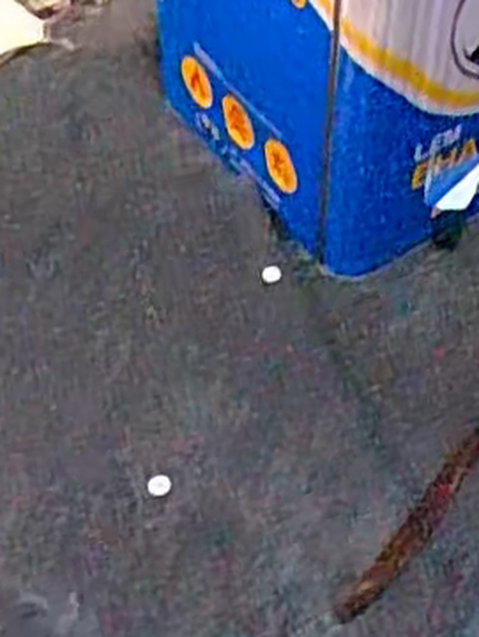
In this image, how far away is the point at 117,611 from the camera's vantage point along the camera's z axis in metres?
0.576

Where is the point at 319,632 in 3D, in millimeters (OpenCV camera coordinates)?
(42, 163, 565)

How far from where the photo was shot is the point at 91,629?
0.570 metres

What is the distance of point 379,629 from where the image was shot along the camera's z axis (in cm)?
56.5

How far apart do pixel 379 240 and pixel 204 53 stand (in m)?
0.172

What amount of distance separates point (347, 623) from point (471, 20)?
13.09 inches

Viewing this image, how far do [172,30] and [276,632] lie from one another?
40.4cm

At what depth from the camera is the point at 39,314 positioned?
687 millimetres

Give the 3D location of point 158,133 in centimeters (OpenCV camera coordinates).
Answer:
(-5.7, -13.1, 76.3)

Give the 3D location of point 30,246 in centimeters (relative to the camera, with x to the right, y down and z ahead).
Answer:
(-13.7, -4.8, 72.5)

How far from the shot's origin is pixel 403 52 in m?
0.579

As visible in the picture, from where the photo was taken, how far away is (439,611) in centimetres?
56.9

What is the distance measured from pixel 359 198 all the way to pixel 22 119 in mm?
297

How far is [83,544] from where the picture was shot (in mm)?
604

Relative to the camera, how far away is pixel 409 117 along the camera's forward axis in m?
0.618

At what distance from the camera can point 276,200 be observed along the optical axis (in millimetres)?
686
